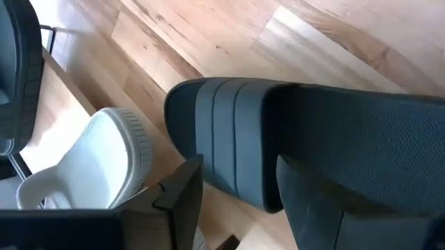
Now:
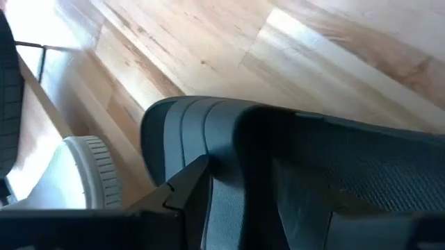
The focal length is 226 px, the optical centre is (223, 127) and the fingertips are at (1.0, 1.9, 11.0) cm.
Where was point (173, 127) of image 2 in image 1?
[205, 105]
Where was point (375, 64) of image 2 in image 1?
[353, 51]
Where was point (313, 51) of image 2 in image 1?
[308, 40]
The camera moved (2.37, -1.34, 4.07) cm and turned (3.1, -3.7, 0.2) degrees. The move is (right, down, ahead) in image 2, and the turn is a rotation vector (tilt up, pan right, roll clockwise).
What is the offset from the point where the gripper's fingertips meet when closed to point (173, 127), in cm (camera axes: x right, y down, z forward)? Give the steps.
Same point in image 1: (205, 105)
Lens distortion: small
Without the rotation = (205, 105) rotated by (-3.1, 3.7, -0.2) degrees = (220, 117)
Disparity in x = 220 - 173 = 47 px
Pixels from centre = 220 - 223 = -3 px
Depth = (focal length * move right - pixels from centre * move ahead) / disparity = (226 * 2.37 - (-3) * 4.07) / 47 = (535.62 - (-12.21)) / 47 = 547.83 / 47 = 11.7 cm
Right of the camera = (x - centre x) * depth / focal length = (173 - 223) * 11.7 / 226 = -2.6 cm
Down from the camera = (y - centre y) * depth / focal length = (127 - 127) * 11.7 / 226 = 0.0 cm
Offset = (right, down, depth) - fingertips = (-2.6, 0.0, 11.7) - (1.0, 1.9, 11.0) = (-3.6, -1.9, 0.7) cm
Between the fingers? maybe
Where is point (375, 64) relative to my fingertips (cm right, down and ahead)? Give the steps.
Same point in image 1: (353, 51)
Lens distortion: small
Without the rotation = (353, 51) rotated by (-3.1, 3.7, -0.2) degrees = (370, 61)
Disparity in x = 370 - 375 = -5 px, too small to triangulate
Depth by eye: about 11.4 cm
Right of the camera = (x - centre x) * depth / focal length = (375 - 223) * 11.4 / 226 = 7.7 cm
Down from the camera = (y - centre y) * depth / focal length = (64 - 127) * 11.4 / 226 = -3.2 cm
Offset = (right, down, depth) - fingertips = (7.7, -3.2, 11.4) - (1.0, 1.9, 11.0) = (6.7, -5.1, 0.4) cm
Between the fingers? no
